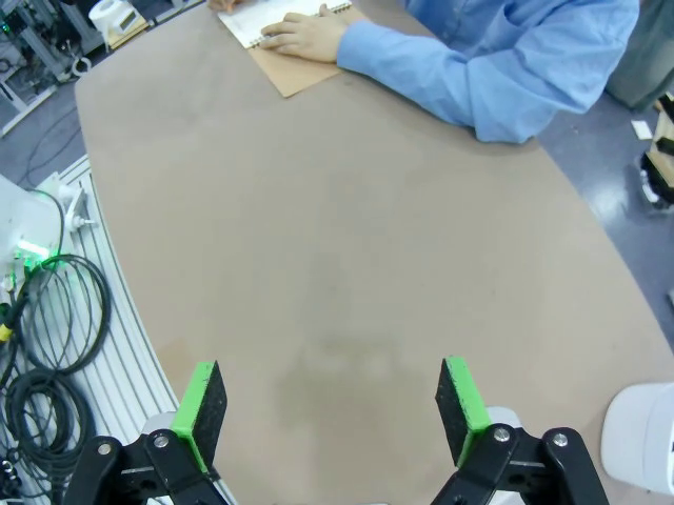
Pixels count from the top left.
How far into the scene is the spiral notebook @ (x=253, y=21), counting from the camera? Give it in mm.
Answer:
571
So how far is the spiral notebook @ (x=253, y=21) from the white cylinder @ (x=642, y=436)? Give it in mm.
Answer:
833
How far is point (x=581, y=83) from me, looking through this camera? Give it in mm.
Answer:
390
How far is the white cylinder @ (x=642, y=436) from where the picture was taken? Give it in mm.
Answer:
291
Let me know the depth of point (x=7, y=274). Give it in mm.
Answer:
536
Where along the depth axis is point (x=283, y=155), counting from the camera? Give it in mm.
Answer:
492
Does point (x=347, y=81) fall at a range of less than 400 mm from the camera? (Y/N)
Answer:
N
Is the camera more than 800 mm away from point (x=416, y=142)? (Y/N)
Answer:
N
